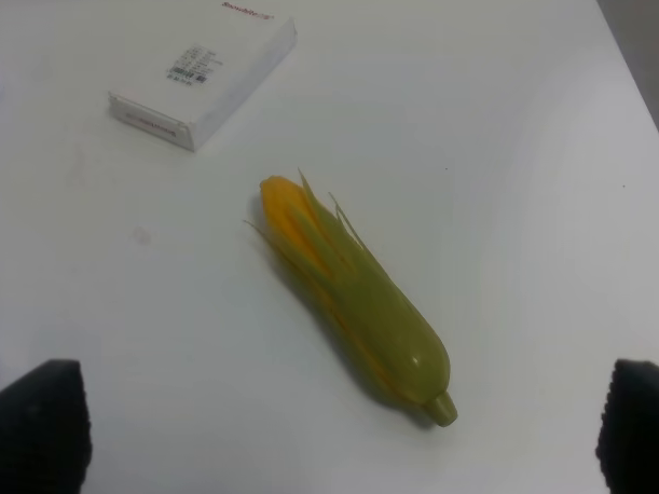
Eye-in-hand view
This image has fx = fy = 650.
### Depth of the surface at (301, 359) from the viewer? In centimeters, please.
39.6 centimeters

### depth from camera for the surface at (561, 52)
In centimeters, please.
56.0 centimeters

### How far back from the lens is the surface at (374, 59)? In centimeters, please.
56.3 centimeters

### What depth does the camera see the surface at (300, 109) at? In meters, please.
0.529 meters

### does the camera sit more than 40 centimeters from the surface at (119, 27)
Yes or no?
yes

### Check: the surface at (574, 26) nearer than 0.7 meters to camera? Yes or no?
yes

